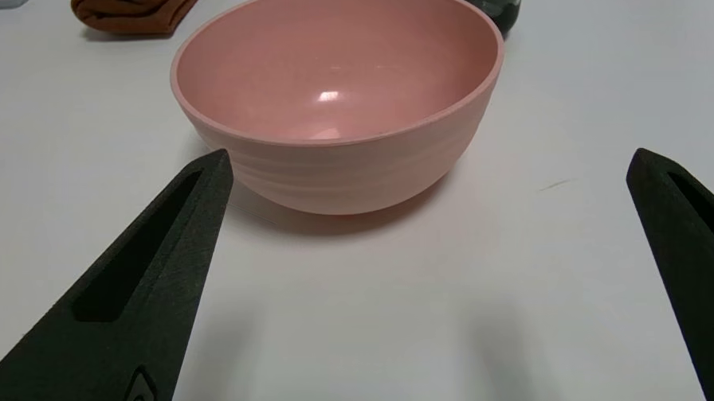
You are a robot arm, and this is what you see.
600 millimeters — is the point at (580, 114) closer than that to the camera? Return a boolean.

True

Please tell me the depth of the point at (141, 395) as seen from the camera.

77 millimeters.

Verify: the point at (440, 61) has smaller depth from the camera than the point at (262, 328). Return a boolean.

False

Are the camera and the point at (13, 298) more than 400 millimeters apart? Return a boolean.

False

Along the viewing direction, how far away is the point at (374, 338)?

215 millimeters.

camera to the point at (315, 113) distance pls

316 millimeters.

